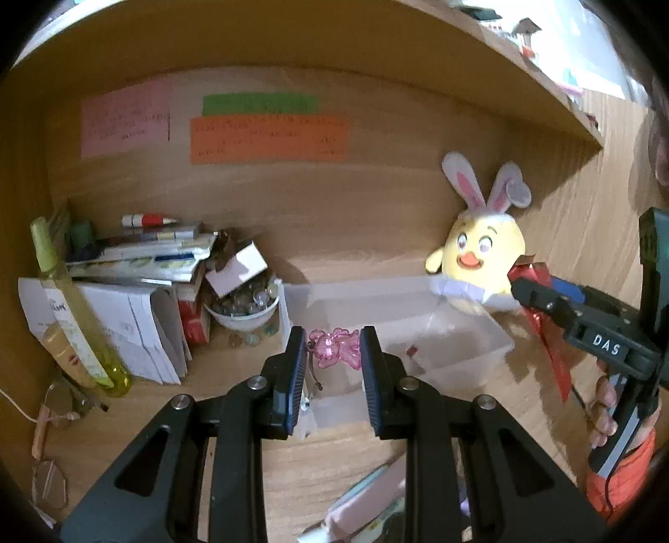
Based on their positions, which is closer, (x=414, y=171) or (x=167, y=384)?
(x=167, y=384)

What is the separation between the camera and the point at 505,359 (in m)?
0.318

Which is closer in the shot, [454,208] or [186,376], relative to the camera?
[186,376]

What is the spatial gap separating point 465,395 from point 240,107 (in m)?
0.457

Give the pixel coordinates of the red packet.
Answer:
(552, 346)

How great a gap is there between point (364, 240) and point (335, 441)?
0.300m

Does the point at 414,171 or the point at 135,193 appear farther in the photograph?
the point at 414,171

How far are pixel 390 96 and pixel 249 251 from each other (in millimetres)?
286

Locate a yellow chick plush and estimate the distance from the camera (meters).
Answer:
(481,259), 0.348 meters

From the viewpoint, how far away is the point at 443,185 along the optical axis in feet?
1.315

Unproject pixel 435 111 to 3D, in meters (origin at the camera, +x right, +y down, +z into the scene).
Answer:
(0.158, -0.247, 0.323)

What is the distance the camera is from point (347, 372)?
0.968 ft

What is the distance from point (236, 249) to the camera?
287mm

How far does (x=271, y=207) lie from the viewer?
33.9 cm

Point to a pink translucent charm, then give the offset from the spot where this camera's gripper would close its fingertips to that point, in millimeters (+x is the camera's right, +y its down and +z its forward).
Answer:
[335, 348], offset (1, 5, -3)

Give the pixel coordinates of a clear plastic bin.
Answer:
(459,355)

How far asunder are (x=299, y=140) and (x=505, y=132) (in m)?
0.398

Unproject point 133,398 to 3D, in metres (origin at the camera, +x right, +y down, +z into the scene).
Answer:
(-0.238, 0.152, 0.204)

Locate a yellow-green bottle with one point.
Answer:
(70, 309)

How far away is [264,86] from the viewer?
0.248 m

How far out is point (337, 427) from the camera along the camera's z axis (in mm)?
230

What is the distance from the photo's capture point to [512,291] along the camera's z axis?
0.166 m
